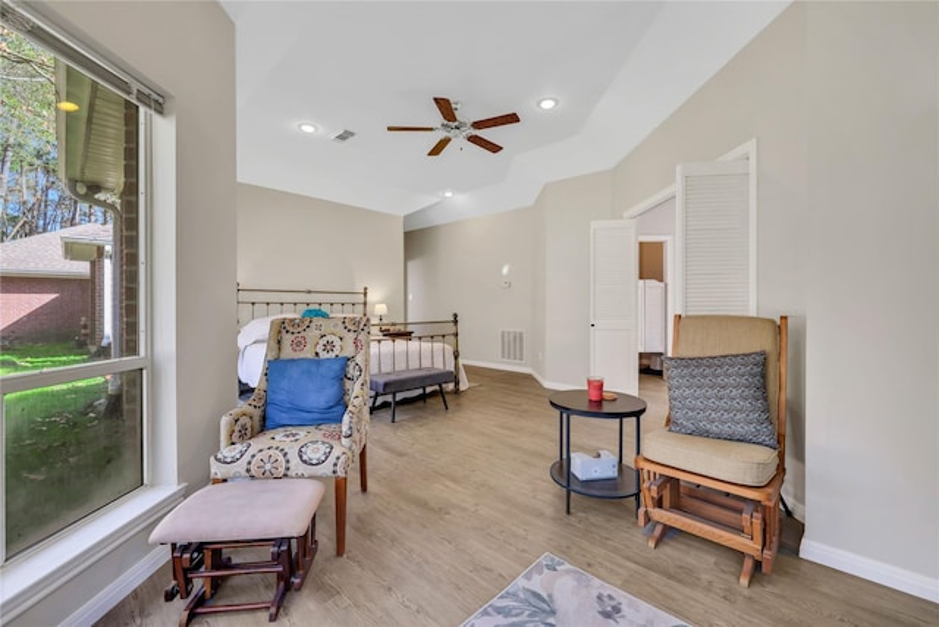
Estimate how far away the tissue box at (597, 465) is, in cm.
228.7
